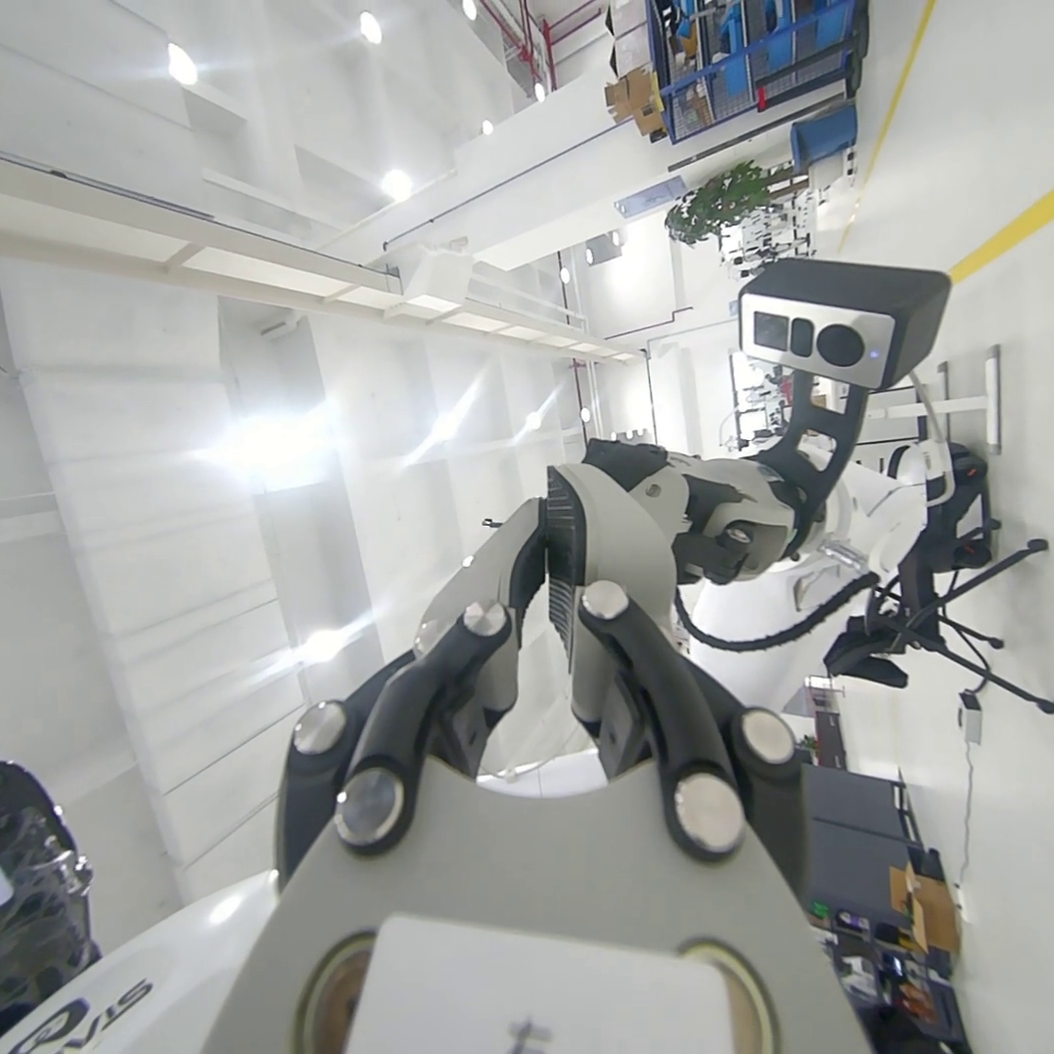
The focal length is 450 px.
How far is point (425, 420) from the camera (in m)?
5.782
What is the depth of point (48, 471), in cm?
323.4
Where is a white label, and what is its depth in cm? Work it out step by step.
Location: (445, 986)
Endpoints: (365, 984), (724, 984)
Size in the image = 724 - 365 = 359 px
Real size ≈ 3.7 cm
Distance from the camera = focal length * real size / size in the image = 450 * 3.7 / 359 = 4.6 cm
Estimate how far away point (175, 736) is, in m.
3.609
